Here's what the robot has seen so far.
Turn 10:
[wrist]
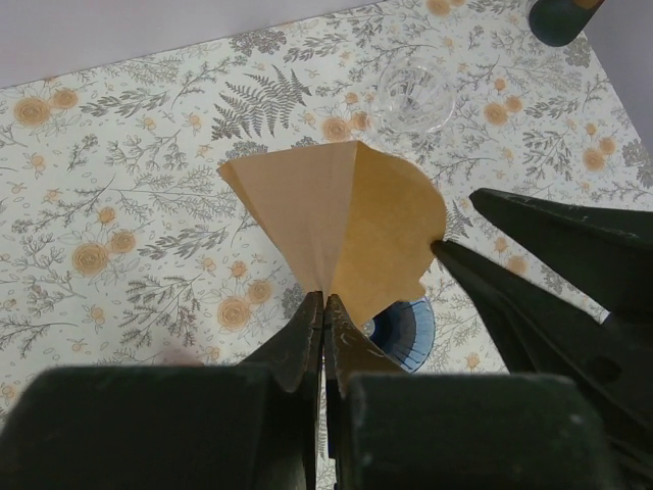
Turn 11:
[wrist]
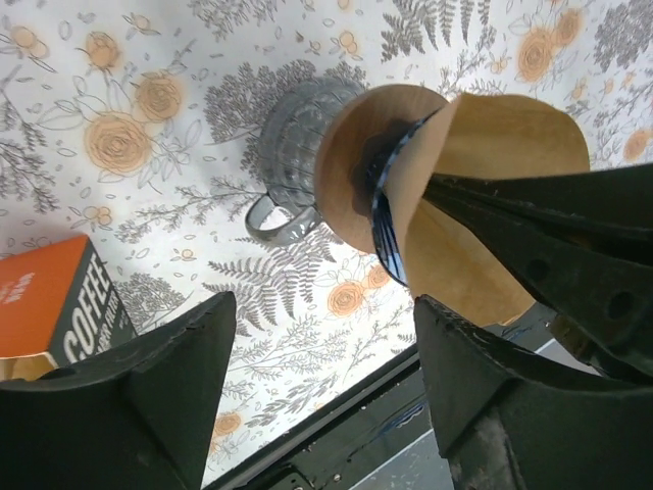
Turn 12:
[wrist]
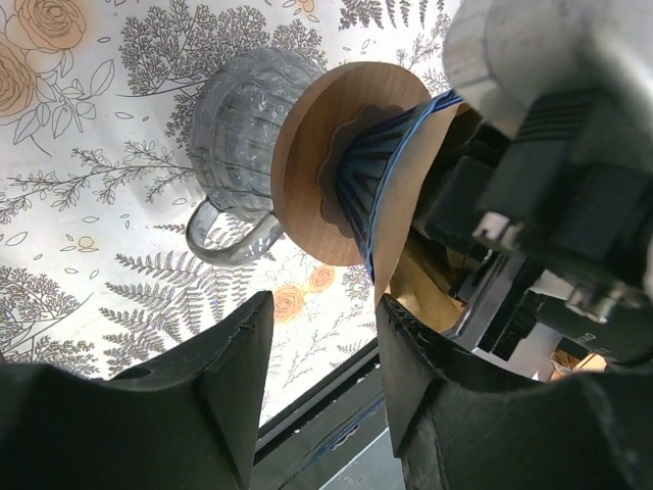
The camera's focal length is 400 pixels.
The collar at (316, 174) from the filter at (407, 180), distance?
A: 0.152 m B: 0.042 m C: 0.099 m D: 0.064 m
D
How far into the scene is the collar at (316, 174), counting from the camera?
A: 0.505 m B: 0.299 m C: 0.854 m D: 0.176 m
D
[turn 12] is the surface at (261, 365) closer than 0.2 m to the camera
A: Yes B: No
A
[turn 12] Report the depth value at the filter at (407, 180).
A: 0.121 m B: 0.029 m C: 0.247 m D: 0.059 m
A
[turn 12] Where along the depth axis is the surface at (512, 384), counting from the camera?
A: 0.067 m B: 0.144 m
A
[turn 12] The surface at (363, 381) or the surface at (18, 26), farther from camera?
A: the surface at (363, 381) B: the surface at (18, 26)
A
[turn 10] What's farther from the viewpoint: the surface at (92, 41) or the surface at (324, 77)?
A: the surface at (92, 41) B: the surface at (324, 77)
B
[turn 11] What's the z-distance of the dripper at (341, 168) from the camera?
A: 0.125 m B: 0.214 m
B
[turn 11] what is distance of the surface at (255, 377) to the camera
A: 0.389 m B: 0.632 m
A
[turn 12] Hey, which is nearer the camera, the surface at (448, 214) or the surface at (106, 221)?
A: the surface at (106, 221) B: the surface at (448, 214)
B
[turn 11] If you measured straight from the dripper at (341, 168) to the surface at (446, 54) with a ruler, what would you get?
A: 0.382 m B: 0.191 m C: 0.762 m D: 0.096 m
B
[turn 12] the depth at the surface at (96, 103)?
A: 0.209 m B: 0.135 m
A
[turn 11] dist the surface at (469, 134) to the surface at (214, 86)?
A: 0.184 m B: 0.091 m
A
